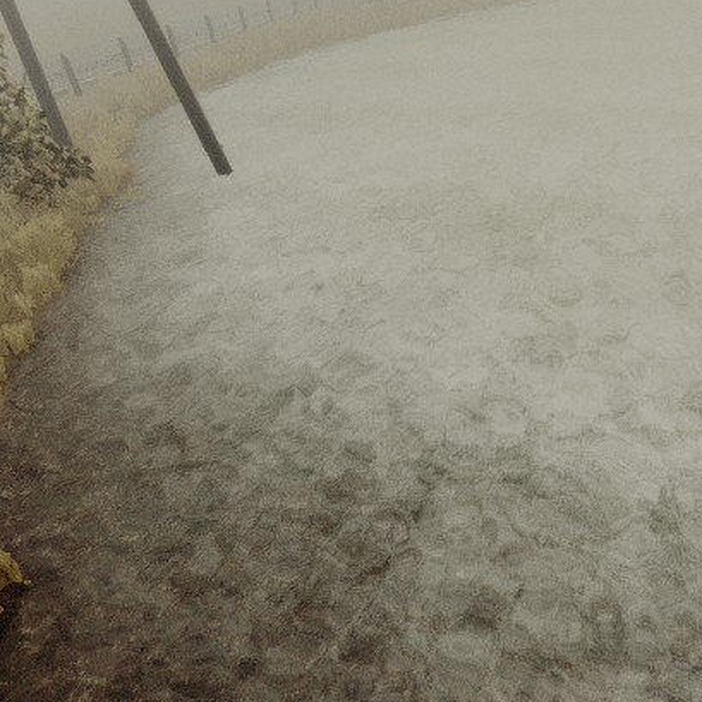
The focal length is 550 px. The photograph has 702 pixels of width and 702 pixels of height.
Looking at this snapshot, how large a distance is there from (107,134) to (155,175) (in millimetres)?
2502

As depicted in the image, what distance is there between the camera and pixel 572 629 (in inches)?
117

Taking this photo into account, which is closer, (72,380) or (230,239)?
(72,380)

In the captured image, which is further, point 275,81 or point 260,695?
point 275,81

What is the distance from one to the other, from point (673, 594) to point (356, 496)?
2.18 meters

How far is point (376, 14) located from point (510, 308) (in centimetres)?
2310

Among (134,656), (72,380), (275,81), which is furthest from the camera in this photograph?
(275,81)

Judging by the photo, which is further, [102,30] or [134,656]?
[102,30]

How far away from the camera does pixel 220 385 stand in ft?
17.7

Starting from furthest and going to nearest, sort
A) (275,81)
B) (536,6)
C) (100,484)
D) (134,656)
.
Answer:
(536,6), (275,81), (100,484), (134,656)

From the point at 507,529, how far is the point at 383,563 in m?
0.88

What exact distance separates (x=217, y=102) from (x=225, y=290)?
11.2 meters

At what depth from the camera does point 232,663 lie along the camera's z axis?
310 cm

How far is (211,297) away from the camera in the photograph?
22.7 feet

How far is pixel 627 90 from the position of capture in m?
13.1

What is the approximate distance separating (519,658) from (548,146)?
32.0 ft

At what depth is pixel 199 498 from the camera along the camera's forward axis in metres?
4.22

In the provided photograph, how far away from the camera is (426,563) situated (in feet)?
11.4

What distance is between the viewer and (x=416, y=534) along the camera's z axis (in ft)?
12.0

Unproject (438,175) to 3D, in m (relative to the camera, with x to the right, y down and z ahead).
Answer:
(1.55, -2.97, 9.73)

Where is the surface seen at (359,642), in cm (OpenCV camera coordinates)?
(5, 173, 309)

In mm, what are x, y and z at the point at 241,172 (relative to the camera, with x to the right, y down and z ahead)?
(-1991, -3264, 10879)

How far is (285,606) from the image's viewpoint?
3.35 metres
